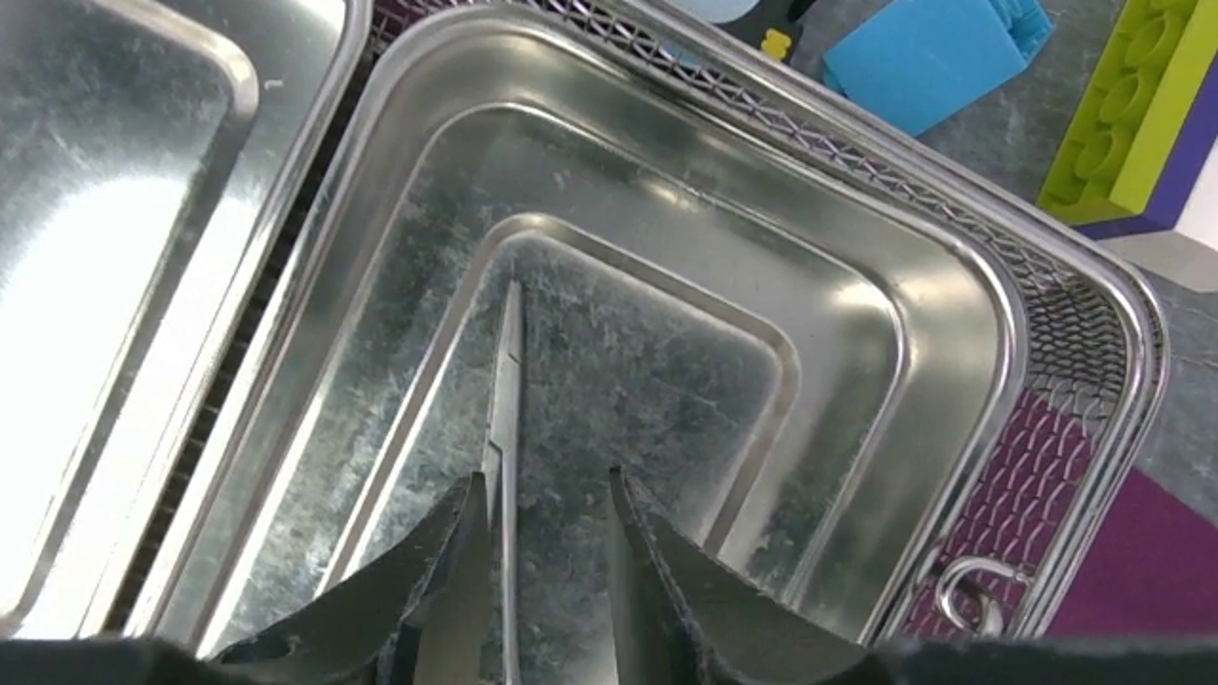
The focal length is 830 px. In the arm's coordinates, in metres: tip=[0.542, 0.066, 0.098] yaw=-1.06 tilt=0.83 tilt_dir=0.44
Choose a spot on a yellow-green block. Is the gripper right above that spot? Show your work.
Yellow-green block: pixel (1112, 164)
Spot straight below the gripper: (527, 446)
Gap right in the image ≈ 0.152 m
Gap up in the image ≈ 0.074 m
Image right, in the arm's axes = (cos(yaw), sin(yaw)) = (cos(-1.06), sin(-1.06)) = (0.489, -0.872)
Image up, in the arm's axes = (-sin(yaw), cos(yaw)) = (0.872, 0.489)
Move = gap right × image right + gap up × image up = 0.152 × (0.489, -0.872) + 0.074 × (0.872, 0.489) = (0.139, -0.096) m
New position = tip + move = (0.542, 0.066) + (0.139, -0.096) = (0.681, -0.030) m
Distance to move = √(0.139² + (-0.096)²) = 0.169 m
Lined up (within 0.02 m)? 0.169 ≥ 0.02, so no
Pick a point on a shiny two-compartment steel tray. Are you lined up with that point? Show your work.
Shiny two-compartment steel tray: pixel (775, 358)
Spot straight below the gripper: (527, 446)
Gap right in the image ≈ 0.069 m
Gap up in the image ≈ 0.025 m
Image right, in the arm's axes = (cos(yaw), sin(yaw)) = (cos(-1.06), sin(-1.06)) = (0.489, -0.872)
Image up, in the arm's axes = (-sin(yaw), cos(yaw)) = (0.872, 0.489)
Move = gap right × image right + gap up × image up = 0.069 × (0.489, -0.872) + 0.025 × (0.872, 0.489) = (0.056, -0.048) m
New position = tip + move = (0.542, 0.066) + (0.056, -0.048) = (0.598, 0.018) m
Distance to move = √(0.056² + (-0.048)²) = 0.074 m
Lined up (within 0.02 m)? 0.074 ≥ 0.02, so no
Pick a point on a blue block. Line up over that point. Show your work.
Blue block: pixel (954, 37)
Spot straight below the gripper: (527, 446)
Gap right in the image ≈ 0.102 m
Gap up in the image ≈ 0.102 m
Image right, in the arm's axes = (cos(yaw), sin(yaw)) = (cos(-1.06), sin(-1.06)) = (0.489, -0.872)
Image up, in the arm's axes = (-sin(yaw), cos(yaw)) = (0.872, 0.489)
Move = gap right × image right + gap up × image up = 0.102 × (0.489, -0.872) + 0.102 × (0.872, 0.489) = (0.139, -0.039) m
New position = tip + move = (0.542, 0.066) + (0.139, -0.039) = (0.681, 0.027) m
Distance to move = √(0.139² + (-0.039)²) = 0.144 m
Already lined up (within 0.02 m)? 0.144 ≥ 0.02, so no
